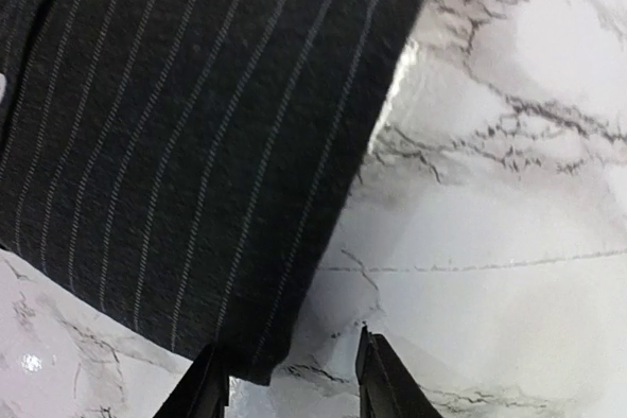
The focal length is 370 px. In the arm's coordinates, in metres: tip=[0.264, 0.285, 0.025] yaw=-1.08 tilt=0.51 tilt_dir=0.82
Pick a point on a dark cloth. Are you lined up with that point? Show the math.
Dark cloth: pixel (167, 155)
Going straight down, the gripper lands at: (284, 361)
Gap right in the image ≈ -0.028 m
Gap up in the image ≈ 0.057 m
Image right, in the arm's axes = (cos(yaw), sin(yaw)) = (cos(-1.08), sin(-1.08)) = (0.471, -0.882)
Image up, in the arm's axes = (-sin(yaw), cos(yaw)) = (0.882, 0.471)
Move = gap right · image right + gap up · image up = -0.028 · (0.471, -0.882) + 0.057 · (0.882, 0.471) = (0.037, 0.052) m
New position = tip + move = (0.264, 0.285) + (0.037, 0.052) = (0.301, 0.337) m
Length of the move = √(0.037² + 0.052²) = 0.064 m
Lined up (within 0.02 m)? 0.064 ≥ 0.02, so no
